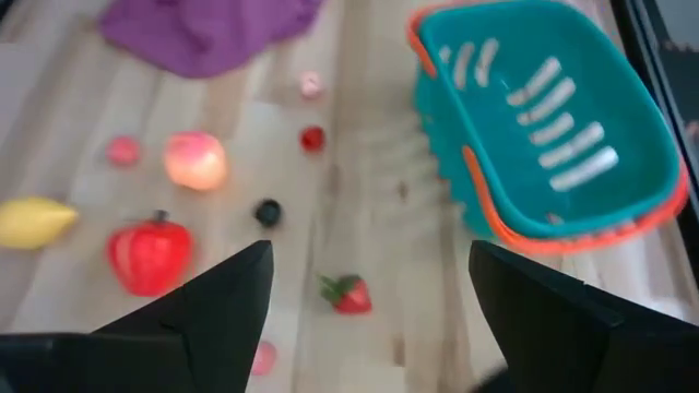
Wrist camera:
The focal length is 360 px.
After rotating the frame by 180°, which direction from the small strawberry located at <345, 293>, right or left, would you look to find the yellow toy lemon?
A) right
B) left
A

To swap the small strawberry located at <345, 293> and the yellow toy lemon, which way should someone at the camera slide the small strawberry located at <345, 293>, left or right?
A) right
B) left
B

Ranking the objects by how close they appear to the image's bottom edge, closest first, does the yellow toy lemon rank above the small strawberry located at <345, 293>?
A) yes
B) no
B

